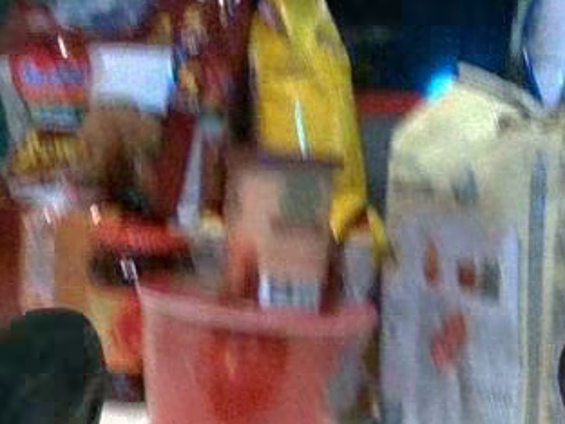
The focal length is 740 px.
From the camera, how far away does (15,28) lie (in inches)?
20.88

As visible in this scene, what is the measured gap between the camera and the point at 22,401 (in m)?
0.072

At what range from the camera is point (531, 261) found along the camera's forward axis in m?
0.322

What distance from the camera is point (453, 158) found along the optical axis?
376 millimetres

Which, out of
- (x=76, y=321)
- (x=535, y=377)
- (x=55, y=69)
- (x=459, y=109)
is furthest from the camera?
(x=55, y=69)

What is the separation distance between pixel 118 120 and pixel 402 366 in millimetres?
240

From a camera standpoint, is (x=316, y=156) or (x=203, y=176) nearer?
(x=316, y=156)

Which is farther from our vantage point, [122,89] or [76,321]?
[122,89]

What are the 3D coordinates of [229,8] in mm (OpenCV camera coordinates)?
(-35, -132, 490)

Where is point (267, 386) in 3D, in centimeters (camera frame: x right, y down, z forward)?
(-0.8, 8.4, 34.7)

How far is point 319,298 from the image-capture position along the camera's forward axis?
35.5cm

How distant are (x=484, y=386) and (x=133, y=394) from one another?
0.208 meters

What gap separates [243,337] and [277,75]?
0.644ft

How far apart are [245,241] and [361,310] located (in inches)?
3.11

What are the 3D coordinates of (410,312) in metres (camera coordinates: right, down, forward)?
(0.071, 0.056, 0.405)

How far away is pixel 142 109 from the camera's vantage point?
1.563 feet

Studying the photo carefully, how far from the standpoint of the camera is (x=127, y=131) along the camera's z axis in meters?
0.483

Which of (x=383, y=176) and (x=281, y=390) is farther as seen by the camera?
(x=383, y=176)

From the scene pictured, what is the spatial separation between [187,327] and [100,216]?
0.548 ft

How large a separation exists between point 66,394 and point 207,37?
42.0 centimetres

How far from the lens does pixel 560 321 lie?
1.078 feet

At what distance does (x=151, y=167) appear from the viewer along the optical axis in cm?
48.4

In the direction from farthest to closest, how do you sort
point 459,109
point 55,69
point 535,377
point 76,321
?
point 55,69 > point 459,109 > point 535,377 > point 76,321
